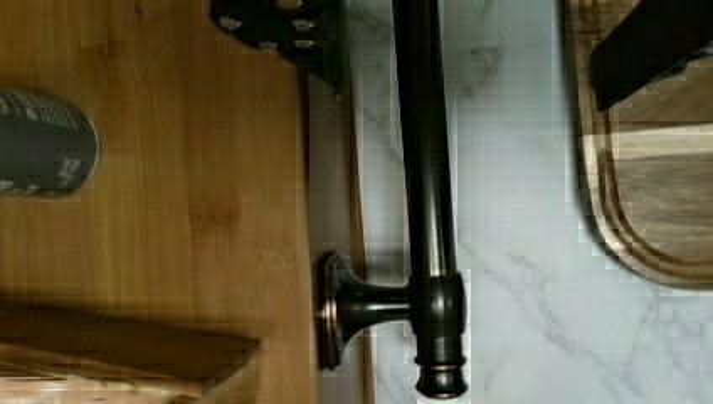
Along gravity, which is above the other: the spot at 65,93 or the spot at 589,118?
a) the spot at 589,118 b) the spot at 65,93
b)
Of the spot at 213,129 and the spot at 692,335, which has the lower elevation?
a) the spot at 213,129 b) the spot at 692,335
b)
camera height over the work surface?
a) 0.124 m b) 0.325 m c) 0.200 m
b)
